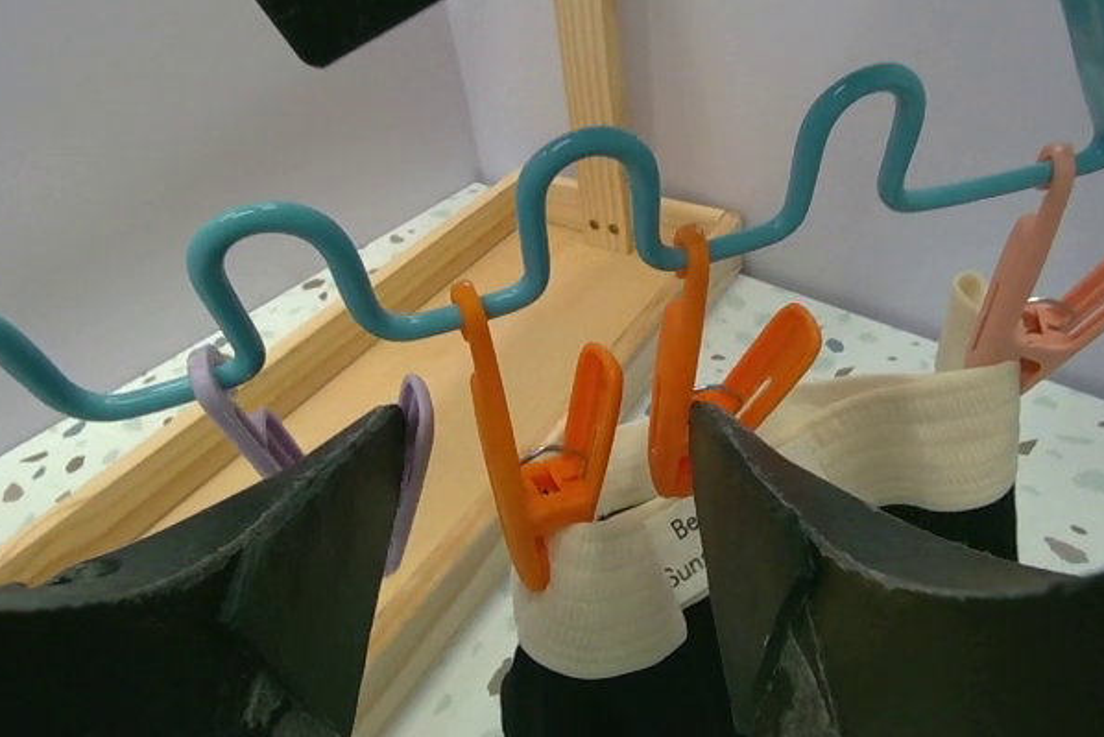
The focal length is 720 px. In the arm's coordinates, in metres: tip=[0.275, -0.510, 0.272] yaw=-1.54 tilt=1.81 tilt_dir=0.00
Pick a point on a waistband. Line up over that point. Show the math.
Waistband: pixel (606, 599)
Going straight down, the gripper lands at: (554, 440)
Error right in the picture ≈ 0.007 m
Error up in the picture ≈ -0.017 m
Picture right, in the arm's axes = (cos(yaw), sin(yaw)) = (cos(-1.54), sin(-1.54)) = (0.031, -1.000)
Picture up, in the arm's axes = (-sin(yaw), cos(yaw)) = (1.000, 0.031)
Move = error right * picture right + error up * picture up = 0.007 * (0.031, -1.000) + (-0.017) * (1.000, 0.031) = (-0.017, -0.008) m
Goal = tip + move = (0.275, -0.510) + (-0.017, -0.008) = (0.258, -0.518) m
Length of the move = sqrt((-0.017)^2 + (-0.008)^2) = 0.019 m
Lined up already (within 0.02 m)? 0.019 < 0.02, so yes
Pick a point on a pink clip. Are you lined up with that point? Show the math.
Pink clip: pixel (1016, 283)
Going straight down, the gripper lands at: (554, 440)
Error right in the picture ≈ 0.108 m
Error up in the picture ≈ 0.030 m
Picture right, in the arm's axes = (cos(yaw), sin(yaw)) = (cos(-1.54), sin(-1.54)) = (0.031, -1.000)
Picture up, in the arm's axes = (-sin(yaw), cos(yaw)) = (1.000, 0.031)
Move = error right * picture right + error up * picture up = 0.108 * (0.031, -1.000) + 0.030 * (1.000, 0.031) = (0.033, -0.107) m
Goal = tip + move = (0.275, -0.510) + (0.033, -0.107) = (0.308, -0.617) m
Length of the move = sqrt(0.033^2 + (-0.107)^2) = 0.112 m
Lined up (within 0.02 m)? 0.112 >= 0.02, so no
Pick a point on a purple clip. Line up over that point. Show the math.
Purple clip: pixel (264, 438)
Going straight down, the gripper lands at: (554, 440)
Error right in the picture ≈ -0.051 m
Error up in the picture ≈ -0.014 m
Picture right, in the arm's axes = (cos(yaw), sin(yaw)) = (cos(-1.54), sin(-1.54)) = (0.031, -1.000)
Picture up, in the arm's axes = (-sin(yaw), cos(yaw)) = (1.000, 0.031)
Move = error right * picture right + error up * picture up = -0.051 * (0.031, -1.000) + (-0.014) * (1.000, 0.031) = (-0.016, 0.051) m
Goal = tip + move = (0.275, -0.510) + (-0.016, 0.051) = (0.259, -0.459) m
Length of the move = sqrt((-0.016)^2 + 0.051^2) = 0.053 m
Lined up already (within 0.02 m)? 0.053 >= 0.02, so no
